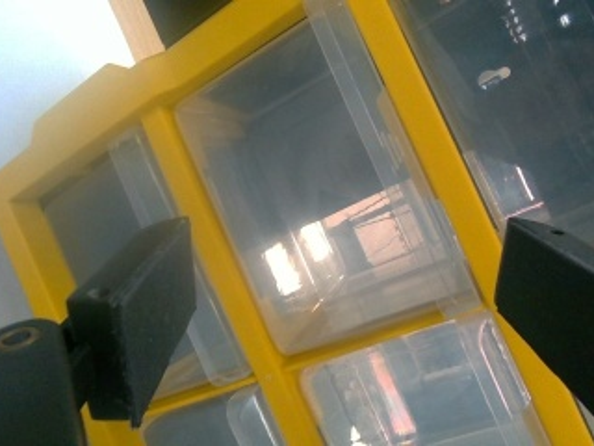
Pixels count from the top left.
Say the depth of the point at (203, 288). Roughly 17.0 cm.
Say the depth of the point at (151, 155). Roughly 17.1 cm.
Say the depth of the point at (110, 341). Roughly 6.6 cm.
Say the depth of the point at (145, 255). Roughly 8.0 cm.
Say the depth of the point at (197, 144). Roughly 16.7 cm.
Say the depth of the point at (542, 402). Roughly 12.9 cm.
